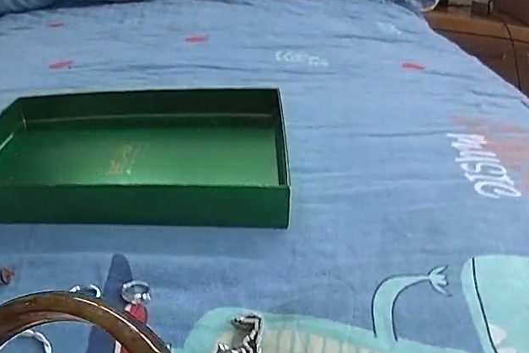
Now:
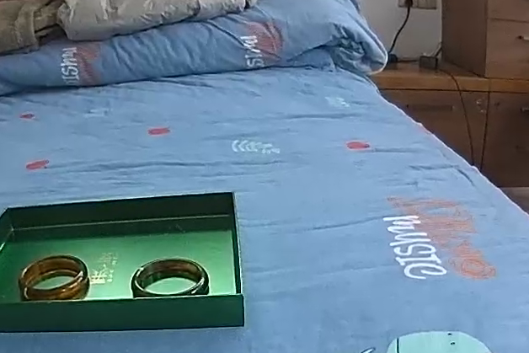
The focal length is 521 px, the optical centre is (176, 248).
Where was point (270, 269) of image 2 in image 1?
[320, 171]
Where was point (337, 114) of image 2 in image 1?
[388, 39]
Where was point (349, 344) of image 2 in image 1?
[416, 259]
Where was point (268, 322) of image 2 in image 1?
[317, 226]
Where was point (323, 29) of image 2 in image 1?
out of view
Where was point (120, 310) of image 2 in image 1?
[136, 201]
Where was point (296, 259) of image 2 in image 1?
[350, 163]
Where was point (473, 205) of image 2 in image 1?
out of view
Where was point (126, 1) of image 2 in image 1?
out of view
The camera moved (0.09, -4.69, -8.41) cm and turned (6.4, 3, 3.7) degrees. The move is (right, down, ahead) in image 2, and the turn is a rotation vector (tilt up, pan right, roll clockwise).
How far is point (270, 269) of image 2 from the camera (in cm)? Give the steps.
In image 1: (320, 171)
Lens distortion: too large to triangulate
Estimated depth ≈ 53.8 cm
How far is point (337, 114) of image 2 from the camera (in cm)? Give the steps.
In image 1: (388, 39)
Lens distortion: too large to triangulate
Estimated depth ≈ 104.6 cm
